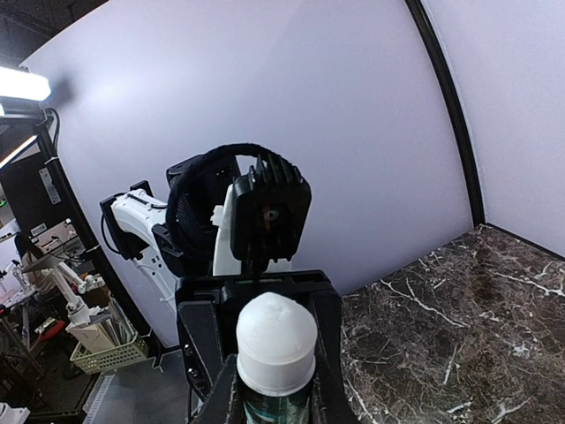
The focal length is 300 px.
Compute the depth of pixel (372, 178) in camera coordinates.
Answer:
about 71.6 centimetres
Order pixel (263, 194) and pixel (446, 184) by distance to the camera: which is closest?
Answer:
pixel (263, 194)
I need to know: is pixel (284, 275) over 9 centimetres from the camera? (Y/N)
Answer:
Y
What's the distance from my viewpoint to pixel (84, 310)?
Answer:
about 112.4 centimetres
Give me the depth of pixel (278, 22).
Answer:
about 60.8 centimetres
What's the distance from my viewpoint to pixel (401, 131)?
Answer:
about 69.7 centimetres
